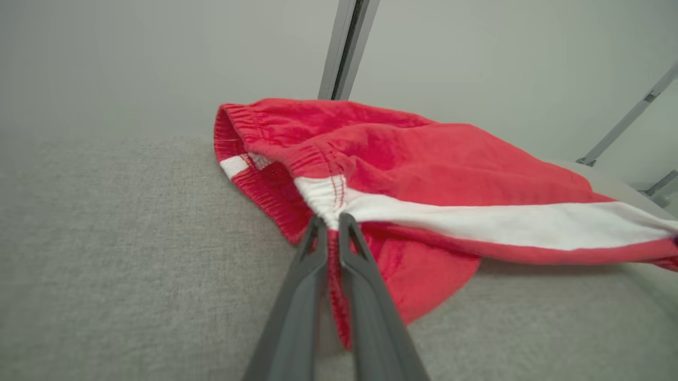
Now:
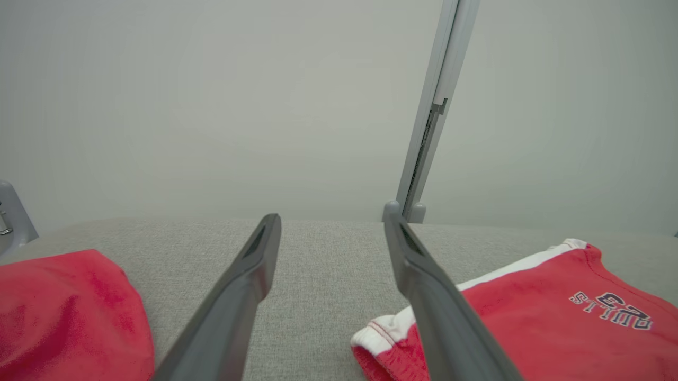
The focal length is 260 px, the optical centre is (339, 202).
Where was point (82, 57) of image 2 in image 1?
out of view
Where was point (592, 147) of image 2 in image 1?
[528, 68]
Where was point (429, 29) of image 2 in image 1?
out of view
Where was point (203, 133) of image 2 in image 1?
out of view
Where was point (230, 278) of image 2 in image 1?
on the gripper
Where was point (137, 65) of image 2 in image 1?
out of view
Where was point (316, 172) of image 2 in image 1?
[200, 65]
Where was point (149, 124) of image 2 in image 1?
out of view
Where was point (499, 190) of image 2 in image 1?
[430, 109]
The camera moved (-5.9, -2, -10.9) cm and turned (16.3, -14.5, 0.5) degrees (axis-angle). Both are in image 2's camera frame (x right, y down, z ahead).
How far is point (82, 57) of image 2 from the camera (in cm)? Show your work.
In image 1: out of view, so can't triangulate
Depth ≈ 46.8 cm
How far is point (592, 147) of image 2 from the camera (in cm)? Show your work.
In image 1: (528, 68)
Lens distortion: too large to triangulate
Depth ≈ 65.2 cm
